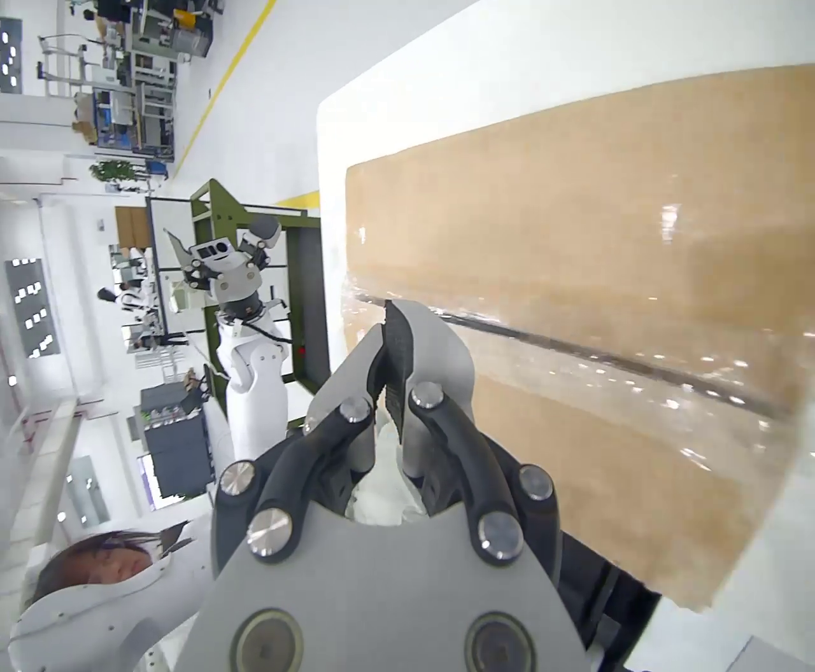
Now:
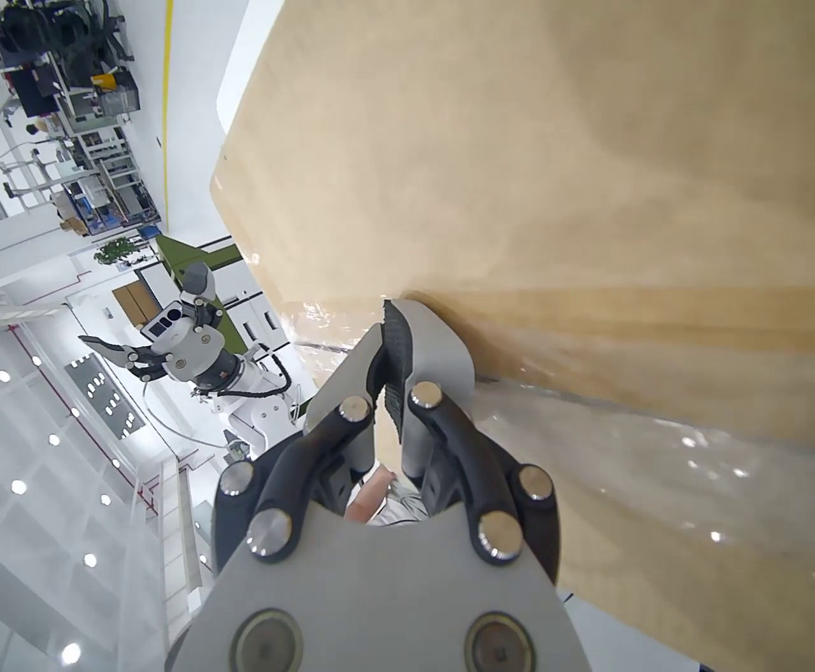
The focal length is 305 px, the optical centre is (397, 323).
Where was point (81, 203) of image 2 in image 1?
[102, 113]
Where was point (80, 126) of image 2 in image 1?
[140, 45]
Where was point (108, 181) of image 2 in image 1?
[140, 105]
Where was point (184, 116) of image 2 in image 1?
[246, 84]
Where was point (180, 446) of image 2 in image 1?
[86, 389]
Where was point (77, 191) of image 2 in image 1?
[105, 100]
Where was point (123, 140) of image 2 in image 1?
[173, 75]
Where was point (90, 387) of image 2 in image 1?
[21, 292]
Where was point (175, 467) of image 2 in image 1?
[71, 409]
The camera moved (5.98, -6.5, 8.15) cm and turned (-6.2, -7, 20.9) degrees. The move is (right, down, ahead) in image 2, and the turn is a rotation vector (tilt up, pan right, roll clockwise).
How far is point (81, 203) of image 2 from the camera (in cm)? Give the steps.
Match in image 1: (102, 113)
Lens distortion: too large to triangulate
Depth ≈ 435.1 cm
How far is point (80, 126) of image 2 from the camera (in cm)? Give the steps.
Match in image 1: (140, 45)
Lens distortion: too large to triangulate
Depth ≈ 335.8 cm
